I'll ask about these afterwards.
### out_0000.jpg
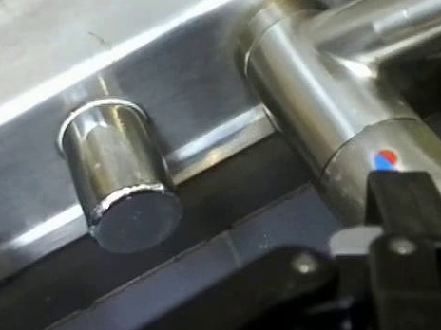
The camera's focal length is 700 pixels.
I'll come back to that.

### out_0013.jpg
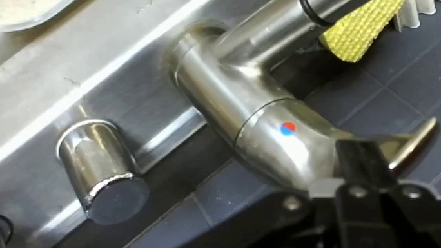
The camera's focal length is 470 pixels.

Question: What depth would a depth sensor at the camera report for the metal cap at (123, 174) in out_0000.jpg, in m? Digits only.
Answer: 0.306

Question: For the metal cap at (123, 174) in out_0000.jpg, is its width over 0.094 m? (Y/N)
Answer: N

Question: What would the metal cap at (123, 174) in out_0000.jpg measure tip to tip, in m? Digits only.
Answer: 0.077

